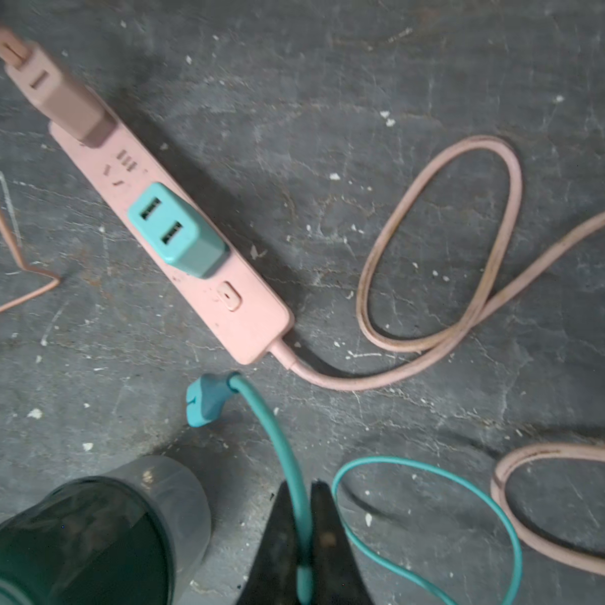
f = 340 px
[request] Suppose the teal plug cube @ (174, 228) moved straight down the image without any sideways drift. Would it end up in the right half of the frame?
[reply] no
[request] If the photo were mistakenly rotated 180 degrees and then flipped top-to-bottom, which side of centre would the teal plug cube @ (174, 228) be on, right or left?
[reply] right
